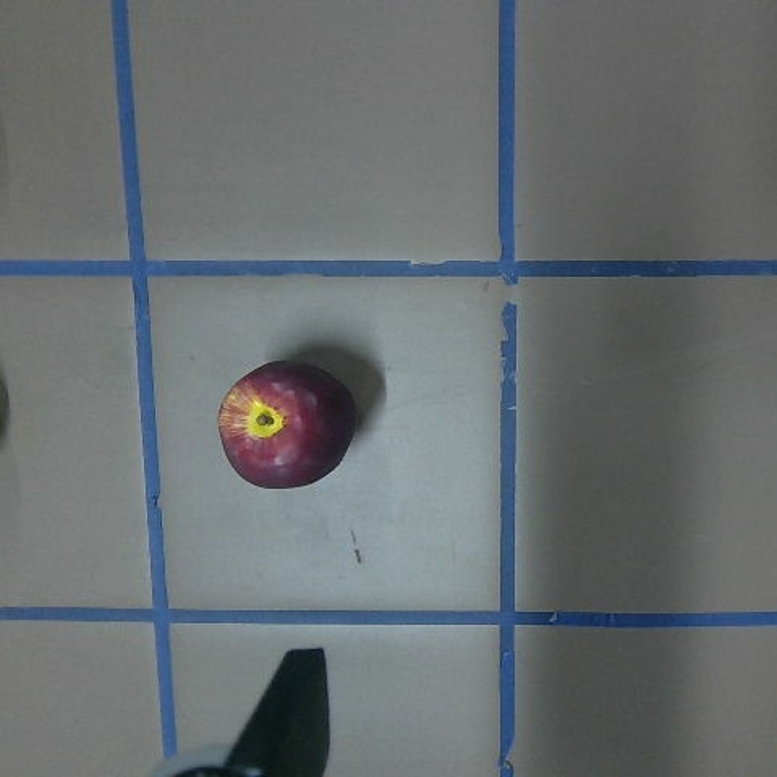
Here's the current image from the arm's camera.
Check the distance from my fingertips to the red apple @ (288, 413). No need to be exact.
That's about 12 inches.
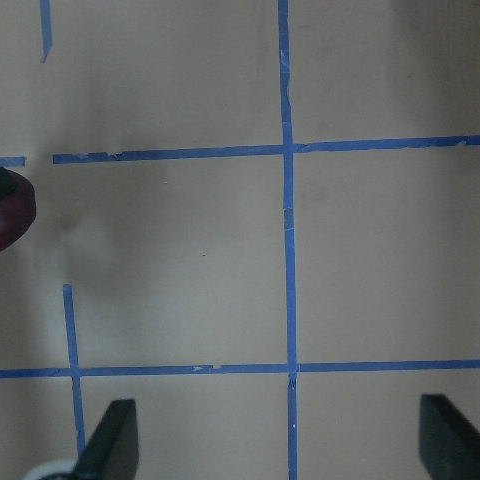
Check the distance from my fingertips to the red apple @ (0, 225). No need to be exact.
That's about 13 inches.
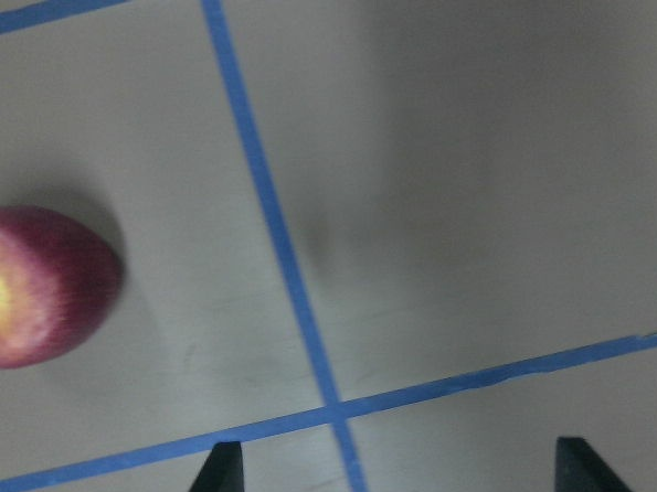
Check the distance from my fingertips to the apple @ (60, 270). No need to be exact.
That's about 6 inches.
